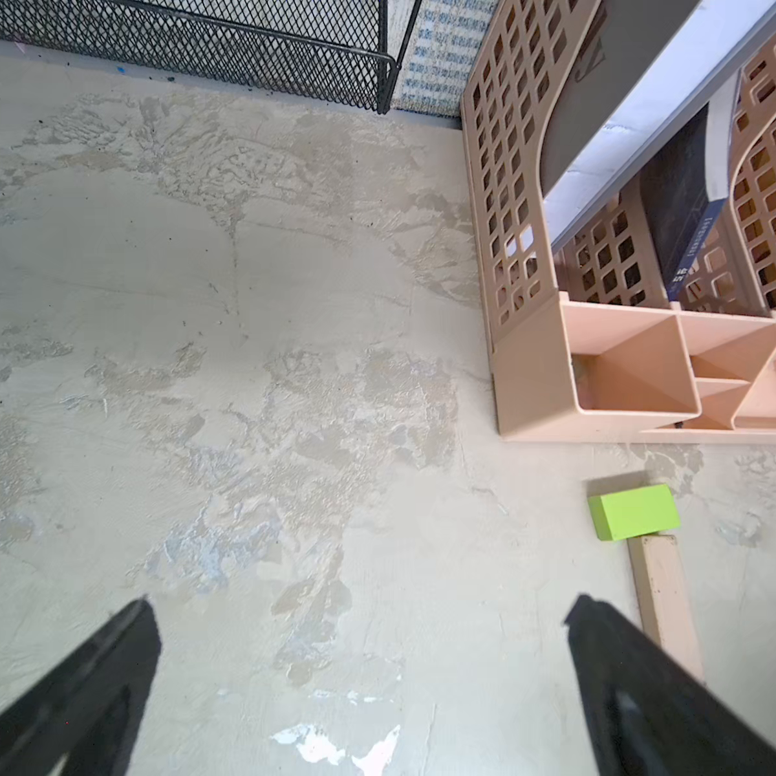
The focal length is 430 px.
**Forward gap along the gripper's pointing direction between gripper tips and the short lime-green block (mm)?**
176 mm

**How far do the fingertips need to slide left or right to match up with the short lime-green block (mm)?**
right 181 mm

